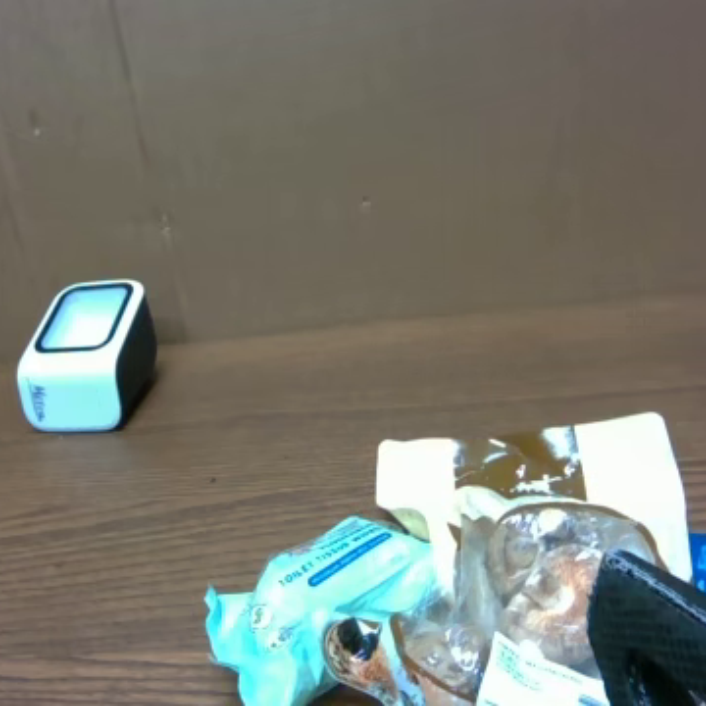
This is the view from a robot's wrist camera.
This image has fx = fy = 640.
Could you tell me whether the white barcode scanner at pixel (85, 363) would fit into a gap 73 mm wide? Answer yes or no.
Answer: no
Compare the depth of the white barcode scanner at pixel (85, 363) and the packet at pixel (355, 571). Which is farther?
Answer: the white barcode scanner
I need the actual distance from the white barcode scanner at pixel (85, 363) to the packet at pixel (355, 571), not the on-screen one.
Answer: about 12 in
